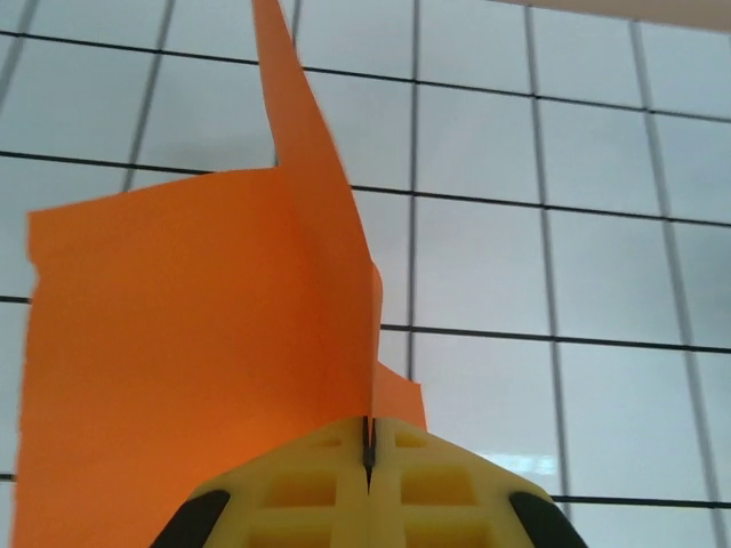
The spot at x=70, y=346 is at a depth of 272 millimeters.
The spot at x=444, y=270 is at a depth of 314 millimeters.
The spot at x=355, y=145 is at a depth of 336 millimeters.
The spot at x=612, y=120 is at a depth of 369 millimeters.
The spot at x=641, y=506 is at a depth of 280 millimeters.
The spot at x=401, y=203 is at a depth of 326 millimeters.
